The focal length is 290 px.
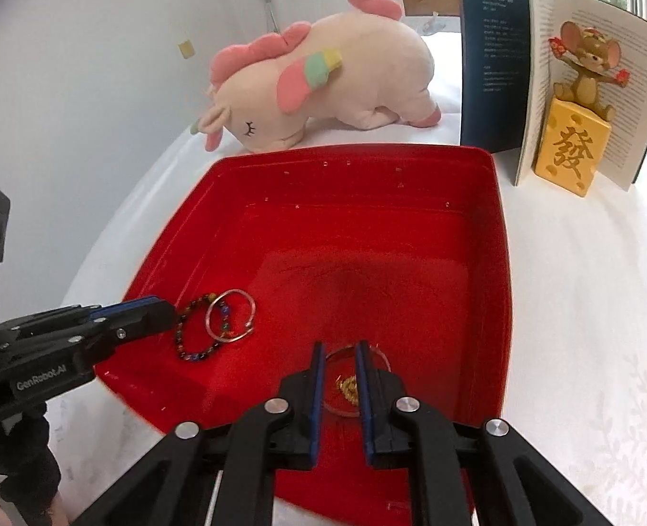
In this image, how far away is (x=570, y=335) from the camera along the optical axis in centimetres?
14.3

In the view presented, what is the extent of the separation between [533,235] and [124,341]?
0.297 metres

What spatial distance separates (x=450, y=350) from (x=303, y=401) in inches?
4.85

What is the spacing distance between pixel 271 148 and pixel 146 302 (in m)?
0.278

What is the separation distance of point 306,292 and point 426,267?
0.095 m

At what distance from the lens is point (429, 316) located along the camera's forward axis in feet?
0.616

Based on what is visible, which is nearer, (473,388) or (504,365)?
(504,365)

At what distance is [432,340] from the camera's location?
0.580ft

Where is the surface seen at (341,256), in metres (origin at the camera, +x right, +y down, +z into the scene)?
(0.014, -0.005, 0.241)

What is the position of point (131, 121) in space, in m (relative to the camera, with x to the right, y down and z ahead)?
(-0.806, -0.592, 0.918)

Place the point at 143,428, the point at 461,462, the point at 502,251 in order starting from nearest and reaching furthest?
the point at 461,462 < the point at 502,251 < the point at 143,428

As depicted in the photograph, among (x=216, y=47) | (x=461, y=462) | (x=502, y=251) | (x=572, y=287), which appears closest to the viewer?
(x=461, y=462)

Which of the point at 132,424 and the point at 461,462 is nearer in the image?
the point at 461,462

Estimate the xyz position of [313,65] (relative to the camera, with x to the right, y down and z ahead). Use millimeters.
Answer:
(-13, -205, 254)

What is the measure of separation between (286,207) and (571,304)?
27.4 centimetres

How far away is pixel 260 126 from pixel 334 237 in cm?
17.6

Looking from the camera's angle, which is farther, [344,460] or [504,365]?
[344,460]

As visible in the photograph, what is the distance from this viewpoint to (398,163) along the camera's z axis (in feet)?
0.701

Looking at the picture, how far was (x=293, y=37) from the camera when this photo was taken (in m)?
0.262

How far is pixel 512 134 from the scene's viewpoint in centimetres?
24.9

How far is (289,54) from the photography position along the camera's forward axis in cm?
27.4

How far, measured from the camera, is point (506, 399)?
138 millimetres

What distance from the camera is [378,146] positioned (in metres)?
0.208
